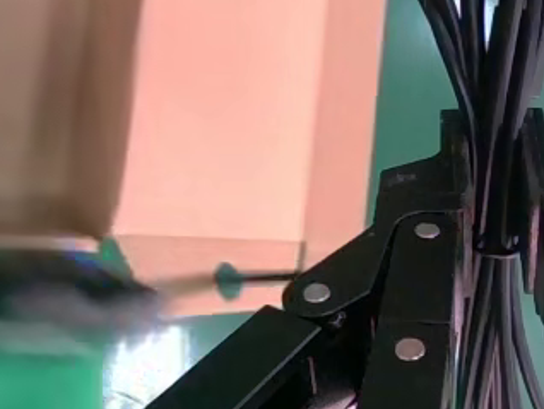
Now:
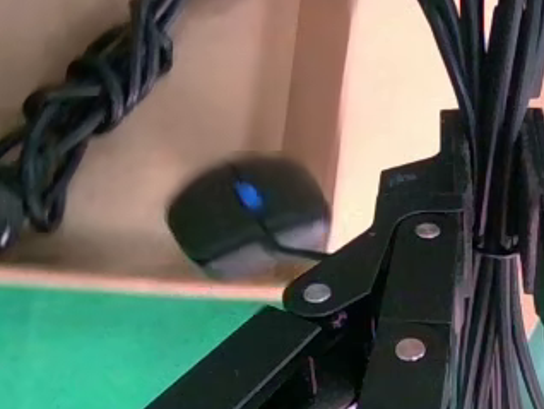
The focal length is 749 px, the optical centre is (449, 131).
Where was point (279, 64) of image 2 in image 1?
[74, 14]
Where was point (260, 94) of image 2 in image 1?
[52, 46]
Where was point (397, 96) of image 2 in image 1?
[203, 51]
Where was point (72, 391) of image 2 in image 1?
out of view
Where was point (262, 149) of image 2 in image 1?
[53, 104]
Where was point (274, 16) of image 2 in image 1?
out of view
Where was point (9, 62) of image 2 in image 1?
out of view
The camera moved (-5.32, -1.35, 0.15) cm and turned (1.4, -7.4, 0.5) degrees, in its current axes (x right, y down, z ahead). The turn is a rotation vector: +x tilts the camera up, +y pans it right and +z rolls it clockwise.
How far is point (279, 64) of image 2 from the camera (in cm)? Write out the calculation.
In image 1: (74, 14)
Lens distortion: small
With the camera's turn undone = (74, 14) rotated by (-1.4, 7.4, -0.5) degrees = (188, 41)
Parallax in x = 188 - 279 = -91 px
Pixels from centre = 188 - 449 = -261 px
Depth = (focal length * move right - pixels from centre * move ahead) / parallax = (749 * (-5.32) - (-261) * 0.15) / (-91) = (-3984.68 - (-39.15)) / (-91) = -3945.53 / (-91) = 43.4 cm
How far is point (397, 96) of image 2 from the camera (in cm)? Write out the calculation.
In image 1: (203, 51)
Lens distortion: small
With the camera's turn undone = (203, 51) rotated by (-1.4, 7.4, -0.5) degrees = (306, 73)
Parallax in x = 306 - 397 = -91 px
Pixels from centre = 306 - 449 = -143 px
Depth = (focal length * move right - pixels from centre * move ahead) / parallax = (749 * (-5.32) - (-143) * 0.15) / (-91) = (-3984.68 - (-21.45)) / (-91) = -3963.23 / (-91) = 43.6 cm
